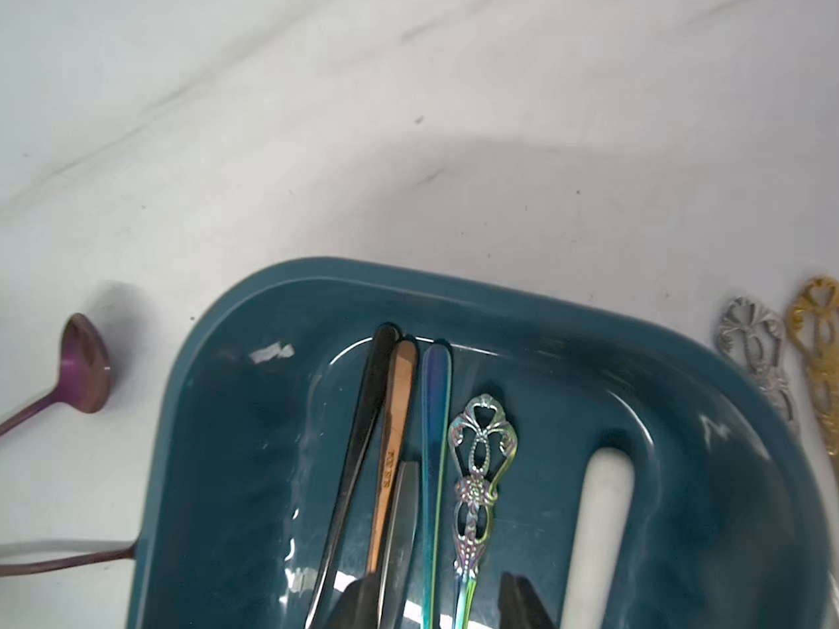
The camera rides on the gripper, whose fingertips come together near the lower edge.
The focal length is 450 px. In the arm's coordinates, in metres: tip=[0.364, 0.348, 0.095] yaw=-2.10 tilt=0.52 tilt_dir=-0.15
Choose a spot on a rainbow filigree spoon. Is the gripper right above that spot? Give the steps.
Rainbow filigree spoon: pixel (478, 474)
Going straight down, the gripper lands at: (480, 499)
Offset right in the image: about -0.001 m
Offset up in the image: about 0.009 m
Image right, in the arm's axes = (cos(yaw), sin(yaw)) = (cos(-2.10), sin(-2.10)) = (-0.505, -0.863)
Image up, in the arm's axes = (-sin(yaw), cos(yaw)) = (0.863, -0.505)
Move = offset right * image right + offset up * image up = -0.001 * (-0.505, -0.863) + 0.009 * (0.863, -0.505) = (0.008, -0.004) m
Goal = tip + move = (0.364, 0.348) + (0.008, -0.004) = (0.372, 0.344) m
Distance to move = sqrt(0.008^2 + (-0.004)^2) = 0.009 m
Lined up (within 0.02 m)? 0.009 < 0.02, so yes
